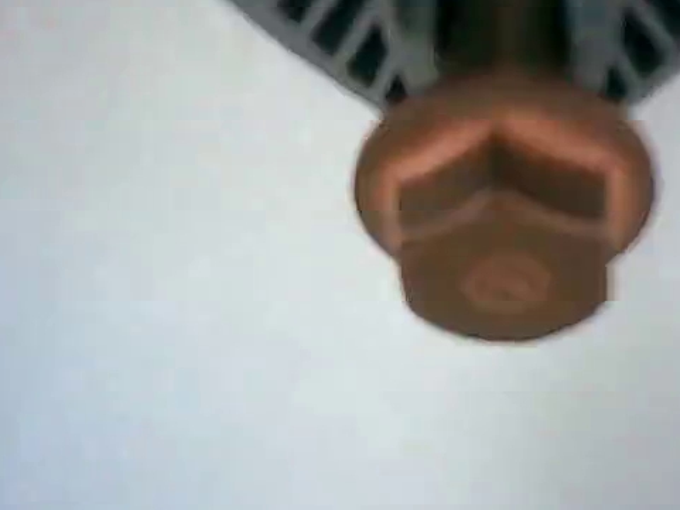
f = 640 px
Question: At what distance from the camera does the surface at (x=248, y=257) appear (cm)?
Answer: 16.7 centimeters

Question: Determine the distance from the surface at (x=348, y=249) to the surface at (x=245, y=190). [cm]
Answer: 3.0 centimeters

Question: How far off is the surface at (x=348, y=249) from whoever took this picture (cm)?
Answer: 16.5 centimeters

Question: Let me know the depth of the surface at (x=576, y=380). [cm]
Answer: 18.1 centimeters

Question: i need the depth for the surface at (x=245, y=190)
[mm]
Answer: 158 millimeters

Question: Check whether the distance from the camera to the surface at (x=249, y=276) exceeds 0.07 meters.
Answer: Yes

